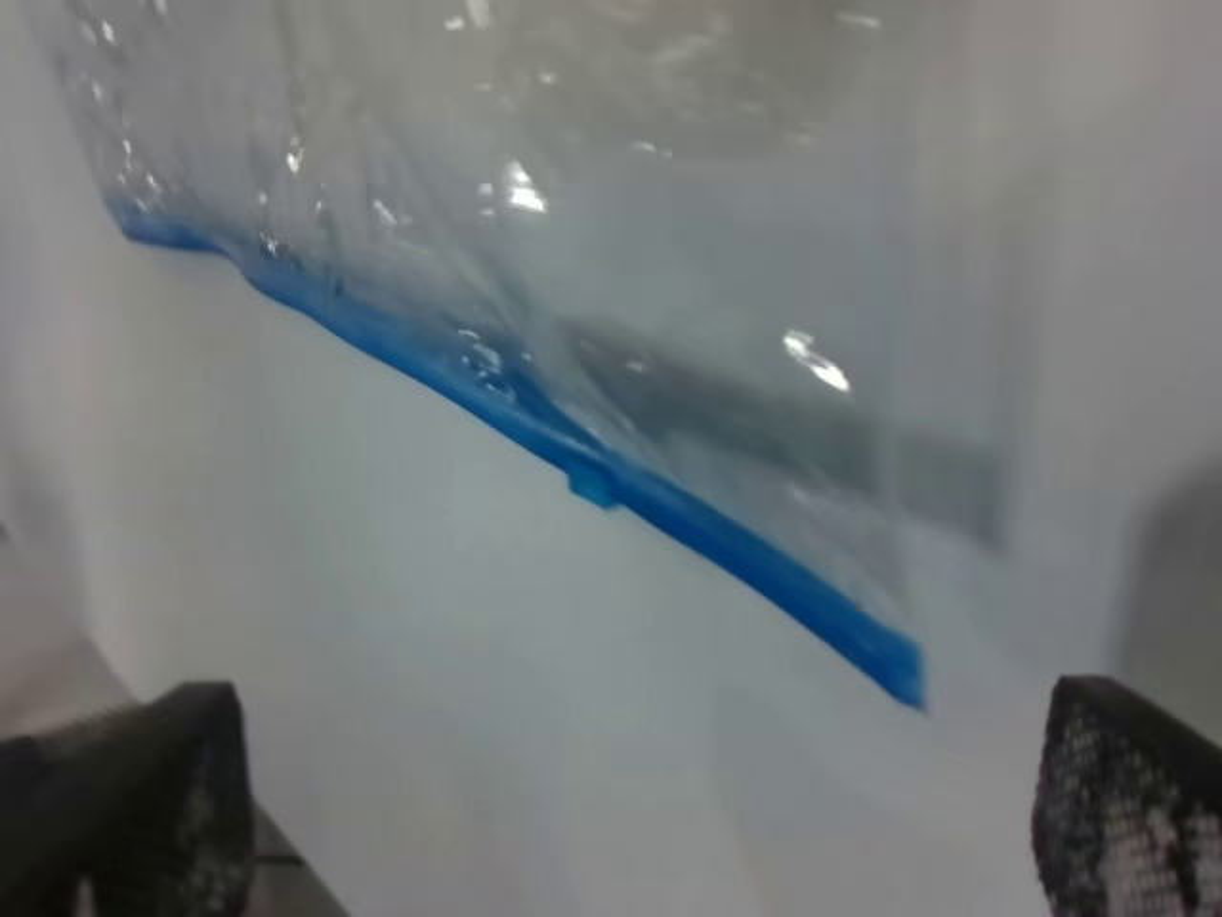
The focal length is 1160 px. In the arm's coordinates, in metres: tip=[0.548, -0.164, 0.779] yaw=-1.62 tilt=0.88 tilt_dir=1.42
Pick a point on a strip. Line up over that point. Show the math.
Strip: at (575, 461)
Where the gripper would land: (922, 611)
Gap right in the image ≈ -0.064 m
Gap up in the image ≈ 0.006 m
Image right, in the arm's axes = (cos(yaw), sin(yaw)) = (cos(-1.62), sin(-1.62)) = (-0.049, -0.999)
Image up, in the arm's axes = (-sin(yaw), cos(yaw)) = (0.999, -0.049)
Move = gap right × image right + gap up × image up = -0.064 × (-0.049, -0.999) + 0.006 × (0.999, -0.049) = (0.009, 0.064) m
Target = tip + move = (0.548, -0.164) + (0.009, 0.064) = (0.557, -0.100) m
Length of the move = √(0.009² + 0.064²) = 0.065 m
Lined up to begin with (within 0.02 m)? 0.065 ≥ 0.02, so no
